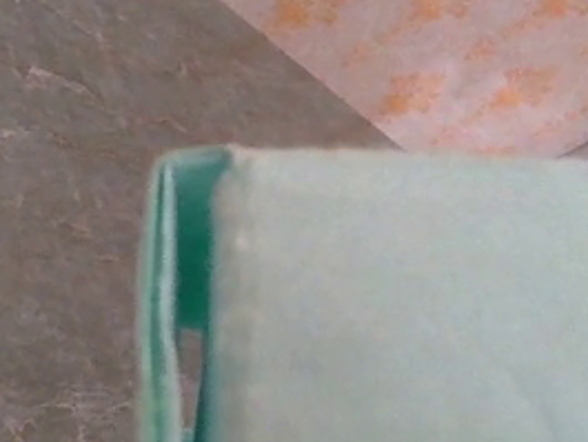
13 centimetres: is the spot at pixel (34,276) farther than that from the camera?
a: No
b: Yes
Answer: b
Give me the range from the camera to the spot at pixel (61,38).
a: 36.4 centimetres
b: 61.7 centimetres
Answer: a
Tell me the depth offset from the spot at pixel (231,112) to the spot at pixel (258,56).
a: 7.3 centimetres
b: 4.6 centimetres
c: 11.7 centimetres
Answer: a
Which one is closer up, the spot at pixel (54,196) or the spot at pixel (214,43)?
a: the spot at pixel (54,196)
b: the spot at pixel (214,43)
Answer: a
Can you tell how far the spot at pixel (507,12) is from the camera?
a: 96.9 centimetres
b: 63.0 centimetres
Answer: b
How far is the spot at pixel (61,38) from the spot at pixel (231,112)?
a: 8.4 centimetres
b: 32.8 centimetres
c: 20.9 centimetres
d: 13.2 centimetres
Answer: d
